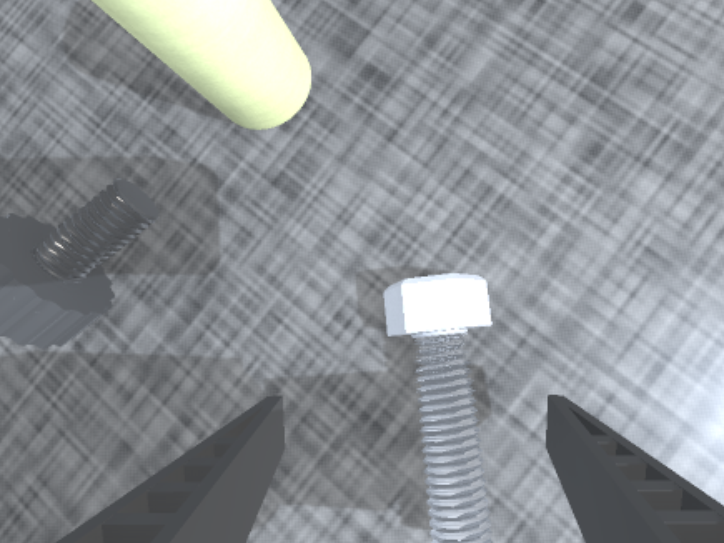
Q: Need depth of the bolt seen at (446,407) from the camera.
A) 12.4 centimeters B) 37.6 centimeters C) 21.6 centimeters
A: A) 12.4 centimeters
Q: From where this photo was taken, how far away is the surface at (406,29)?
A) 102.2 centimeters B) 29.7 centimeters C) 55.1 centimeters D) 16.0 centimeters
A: D) 16.0 centimeters
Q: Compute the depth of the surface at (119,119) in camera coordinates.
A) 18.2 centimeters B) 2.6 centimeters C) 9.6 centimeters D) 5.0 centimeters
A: A) 18.2 centimeters
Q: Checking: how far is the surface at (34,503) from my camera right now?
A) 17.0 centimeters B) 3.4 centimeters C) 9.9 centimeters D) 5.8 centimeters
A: A) 17.0 centimeters
